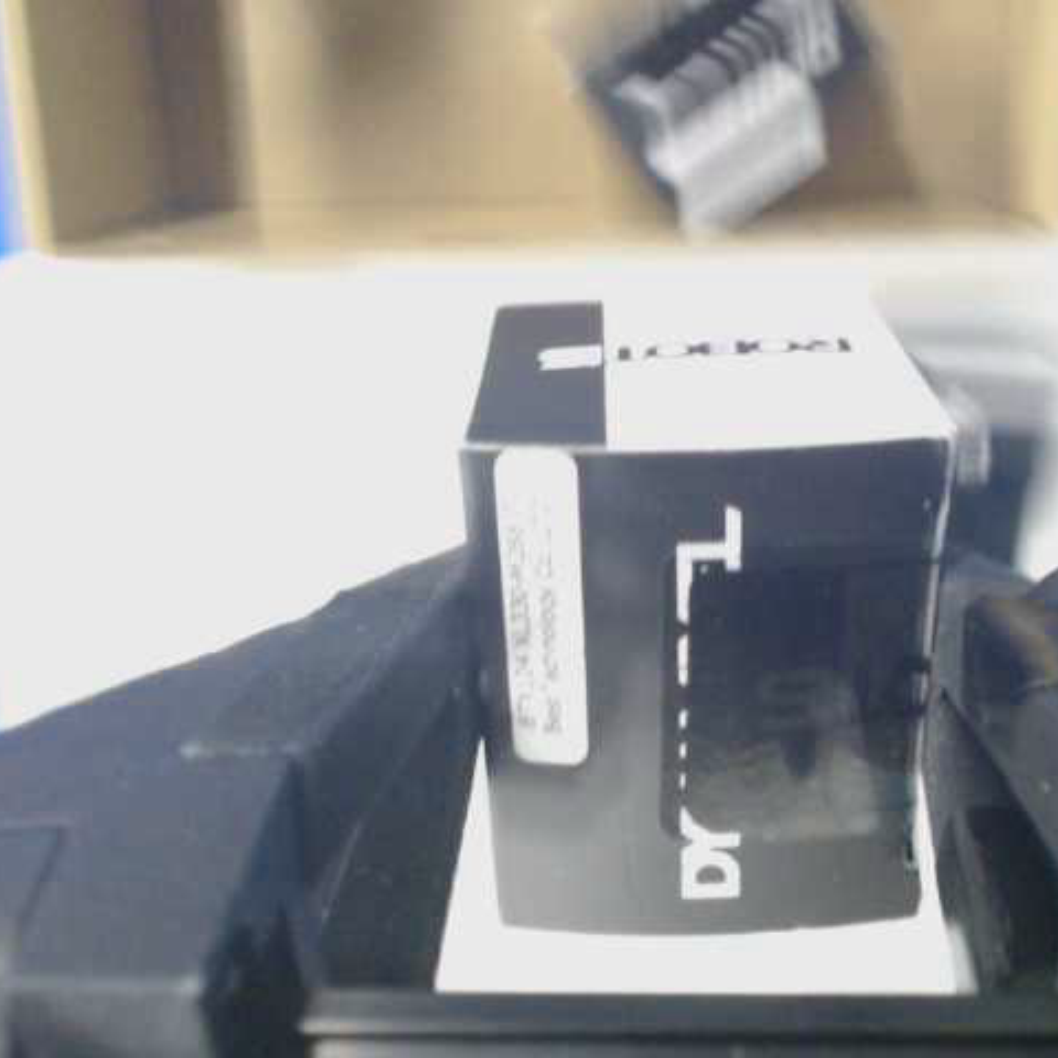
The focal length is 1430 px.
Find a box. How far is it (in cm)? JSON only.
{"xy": [708, 490], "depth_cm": 13.7}
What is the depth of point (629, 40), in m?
0.298
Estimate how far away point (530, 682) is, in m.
0.146
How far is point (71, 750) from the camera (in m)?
0.090
